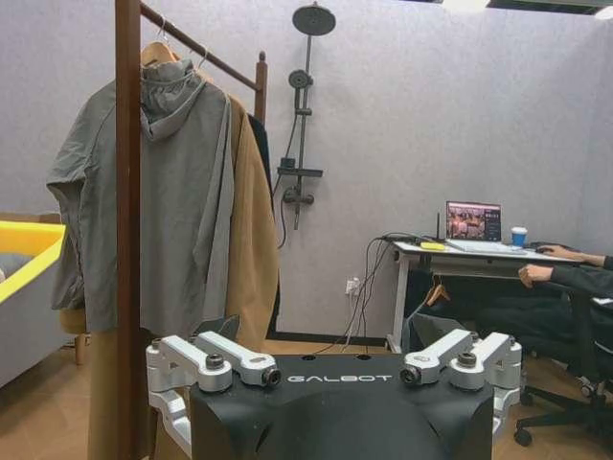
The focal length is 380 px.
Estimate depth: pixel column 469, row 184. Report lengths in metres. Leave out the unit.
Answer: 2.434
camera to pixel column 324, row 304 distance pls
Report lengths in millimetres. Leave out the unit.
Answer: 2513
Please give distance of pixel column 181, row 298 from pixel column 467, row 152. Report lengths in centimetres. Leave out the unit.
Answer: 211.5
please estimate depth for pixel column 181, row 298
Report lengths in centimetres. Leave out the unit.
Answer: 90.6
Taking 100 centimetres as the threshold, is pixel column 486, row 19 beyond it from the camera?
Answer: yes
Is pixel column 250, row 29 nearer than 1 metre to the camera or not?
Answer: no
